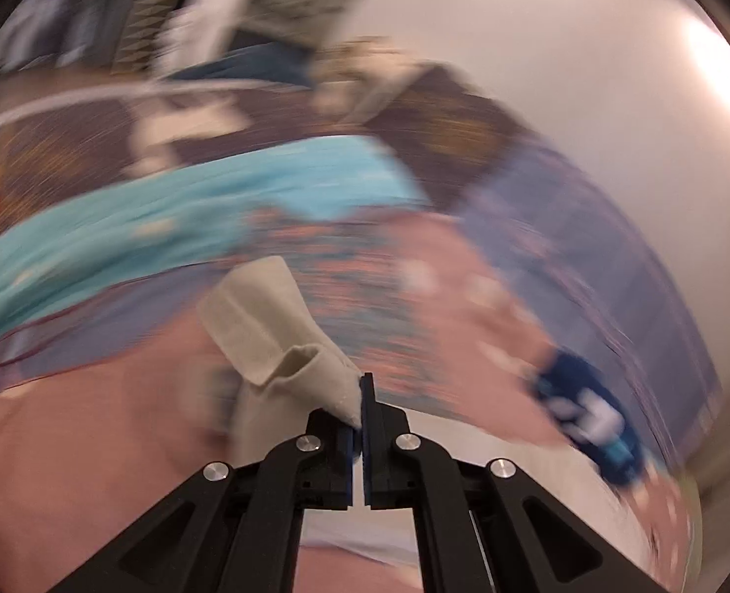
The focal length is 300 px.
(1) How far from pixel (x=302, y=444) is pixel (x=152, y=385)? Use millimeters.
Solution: 163 mm
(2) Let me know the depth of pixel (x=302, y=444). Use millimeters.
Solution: 75 mm
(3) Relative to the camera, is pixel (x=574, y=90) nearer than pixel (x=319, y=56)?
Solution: Yes
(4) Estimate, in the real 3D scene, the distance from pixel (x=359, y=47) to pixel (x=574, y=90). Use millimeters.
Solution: 857 mm
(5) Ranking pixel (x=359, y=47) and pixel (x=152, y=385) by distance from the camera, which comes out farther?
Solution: Pixel (x=359, y=47)
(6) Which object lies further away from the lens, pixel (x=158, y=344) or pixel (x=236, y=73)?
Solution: Pixel (x=236, y=73)
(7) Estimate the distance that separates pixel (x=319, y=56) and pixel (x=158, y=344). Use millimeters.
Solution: 1330 mm
